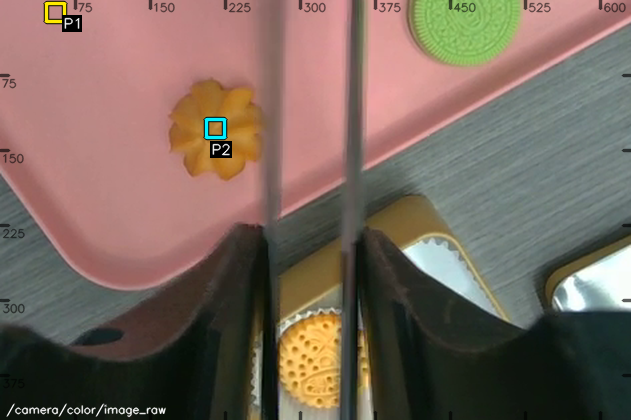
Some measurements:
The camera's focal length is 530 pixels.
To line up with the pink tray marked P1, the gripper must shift left.
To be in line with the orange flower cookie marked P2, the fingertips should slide 4cm to the left.
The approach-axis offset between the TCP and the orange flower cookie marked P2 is 7cm.
